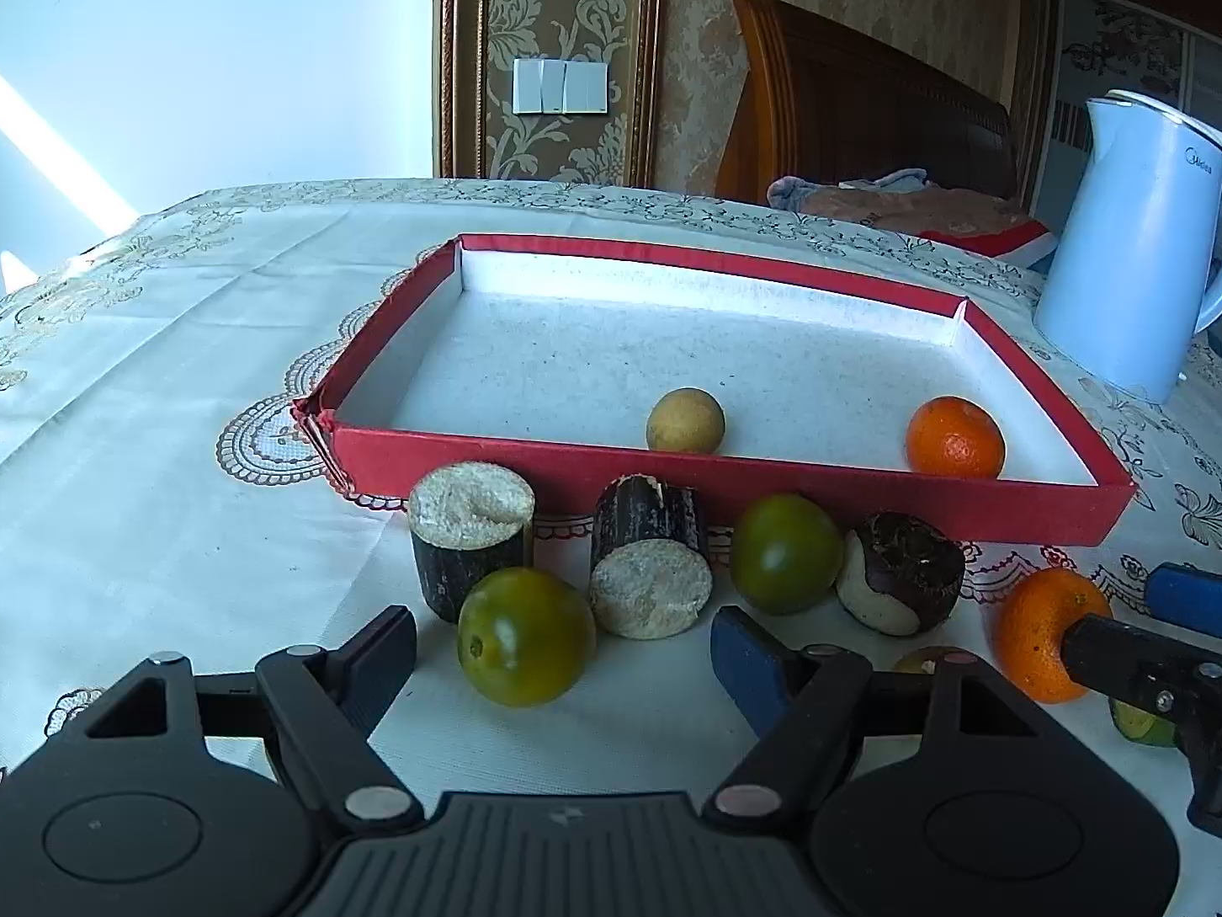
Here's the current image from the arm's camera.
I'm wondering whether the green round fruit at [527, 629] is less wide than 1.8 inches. yes
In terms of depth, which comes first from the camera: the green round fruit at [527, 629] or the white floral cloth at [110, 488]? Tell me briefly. The green round fruit is closer to the camera.
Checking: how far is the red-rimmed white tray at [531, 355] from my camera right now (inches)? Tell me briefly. It's 11.6 inches away.
